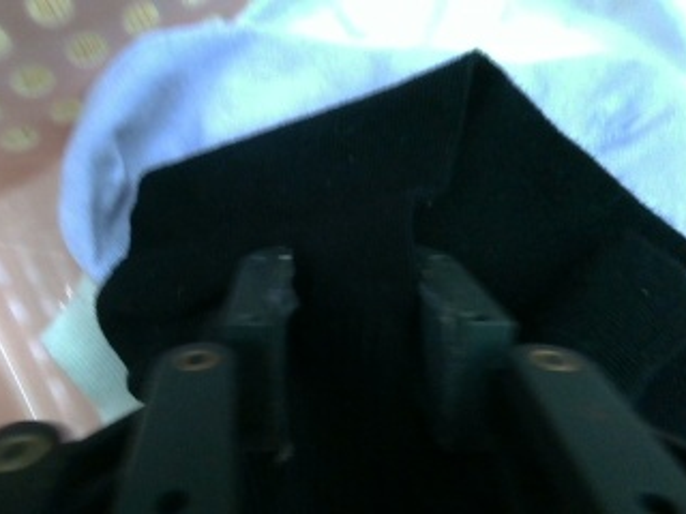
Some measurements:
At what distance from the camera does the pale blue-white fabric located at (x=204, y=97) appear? It's about 0.128 metres away.
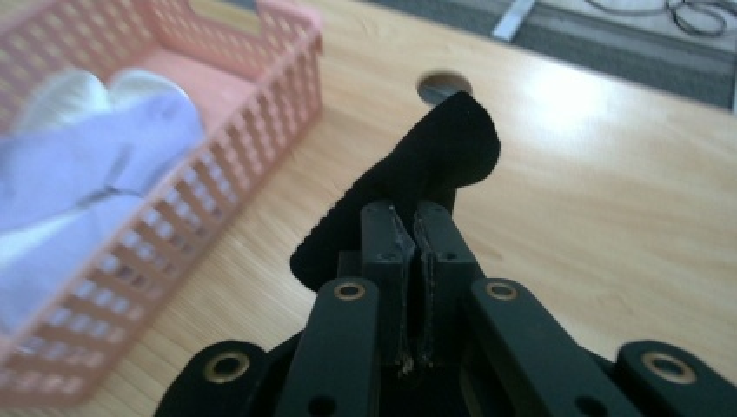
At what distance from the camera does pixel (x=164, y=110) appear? It's about 0.319 metres away.
